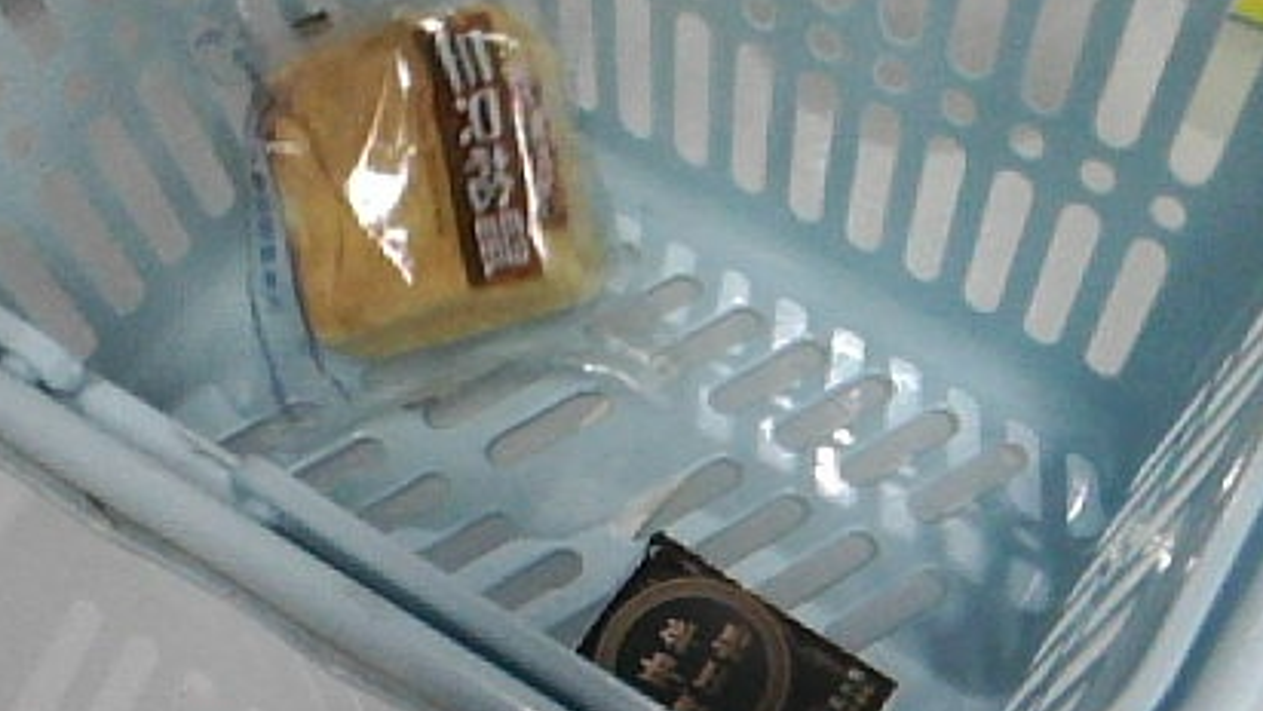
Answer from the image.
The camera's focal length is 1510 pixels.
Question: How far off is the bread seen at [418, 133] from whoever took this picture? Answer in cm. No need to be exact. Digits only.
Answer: 39

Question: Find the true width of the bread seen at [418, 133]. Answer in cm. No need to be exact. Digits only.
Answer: 8

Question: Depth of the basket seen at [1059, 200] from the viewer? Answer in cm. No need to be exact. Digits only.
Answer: 37

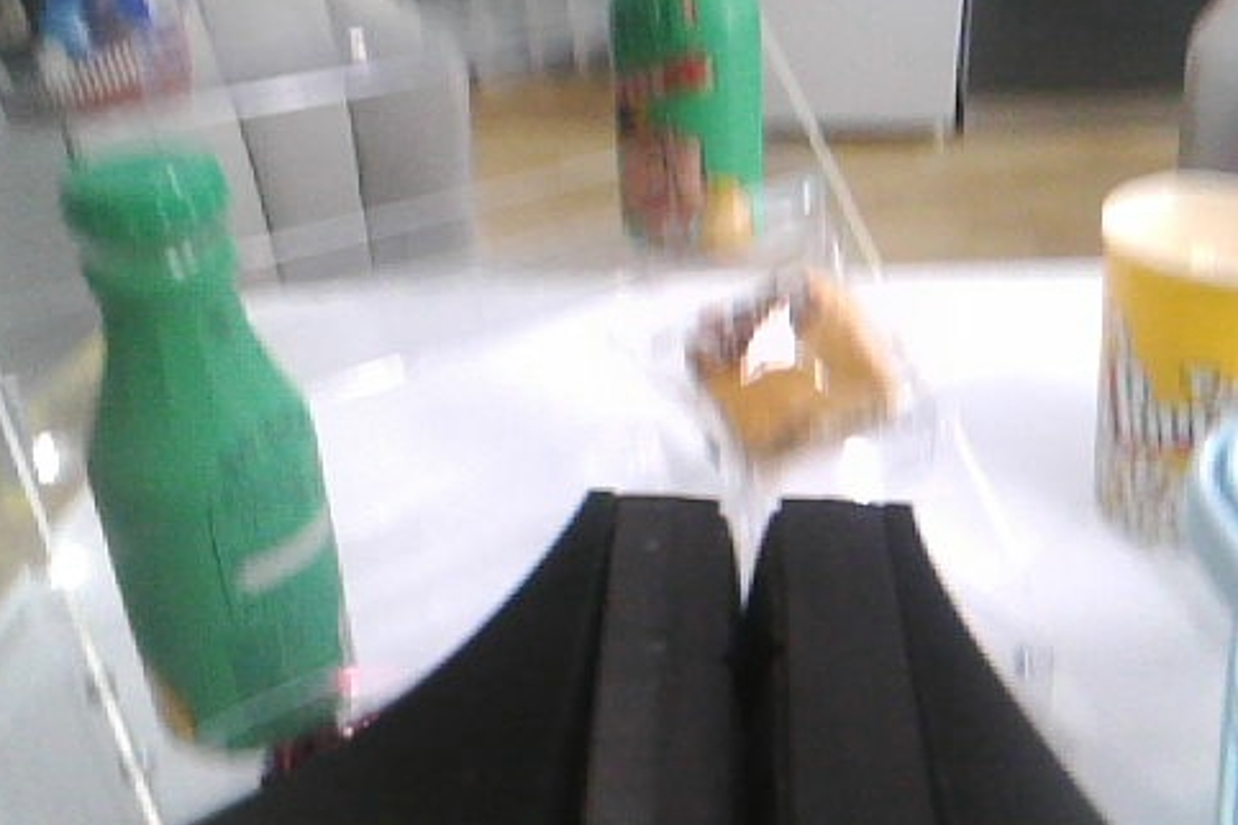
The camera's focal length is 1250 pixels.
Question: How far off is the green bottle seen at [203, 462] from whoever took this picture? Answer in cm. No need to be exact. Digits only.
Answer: 37

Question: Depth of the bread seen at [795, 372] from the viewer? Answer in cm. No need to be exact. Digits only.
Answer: 53

